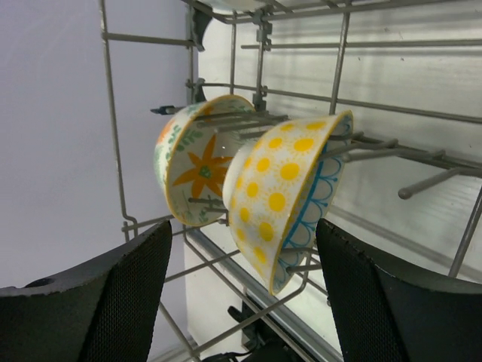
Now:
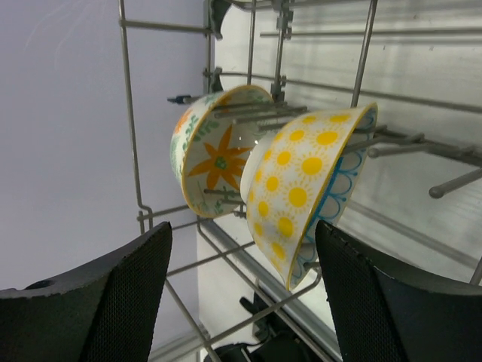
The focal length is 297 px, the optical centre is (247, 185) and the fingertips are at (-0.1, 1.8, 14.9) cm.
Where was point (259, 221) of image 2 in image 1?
[241, 227]
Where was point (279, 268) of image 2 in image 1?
[261, 272]
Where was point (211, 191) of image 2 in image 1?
[195, 199]
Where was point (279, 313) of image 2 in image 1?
[265, 320]
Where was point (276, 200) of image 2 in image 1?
[256, 206]
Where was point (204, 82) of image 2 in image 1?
[187, 93]
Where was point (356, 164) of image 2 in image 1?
[336, 169]
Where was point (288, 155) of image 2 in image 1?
[267, 162]
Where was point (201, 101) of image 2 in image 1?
[183, 111]
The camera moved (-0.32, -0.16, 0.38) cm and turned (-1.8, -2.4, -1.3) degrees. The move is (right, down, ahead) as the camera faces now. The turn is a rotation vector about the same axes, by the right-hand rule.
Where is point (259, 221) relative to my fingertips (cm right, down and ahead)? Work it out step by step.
In image 1: (241, 227)
Lens distortion: small
Without the rotation = (241, 227) rotated by (1.8, 2.4, 1.3) degrees = (253, 218)
Disparity in x = 253 - 259 = -6 px, too small to triangulate
Estimated depth ~ 15.2 cm
Right of the camera = (x - centre x) * depth / focal length = (259 - 247) * 15.2 / 297 = 0.6 cm
Down from the camera = (y - centre y) * depth / focal length = (221 - 185) * 15.2 / 297 = 1.8 cm
Offset = (right, down, depth) - fingertips = (0.6, 1.8, 15.2) - (-0.1, 1.8, 14.9) = (0.7, 0.0, 0.3) cm
Between the fingers? yes
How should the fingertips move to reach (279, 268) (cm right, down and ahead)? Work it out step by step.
In image 1: (261, 272)
Lens distortion: small
Without the rotation = (261, 272) rotated by (1.8, 2.4, 1.3) degrees = (271, 263)
Disparity in x = 271 - 279 = -8 px, too small to triangulate
Estimated depth ~ 15.3 cm
Right of the camera = (x - centre x) * depth / focal length = (279 - 247) * 15.3 / 297 = 1.6 cm
Down from the camera = (y - centre y) * depth / focal length = (268 - 185) * 15.3 / 297 = 4.3 cm
Offset = (right, down, depth) - fingertips = (1.6, 4.3, 15.3) - (-0.1, 1.8, 14.9) = (1.7, 2.5, 0.4) cm
Between the fingers? no
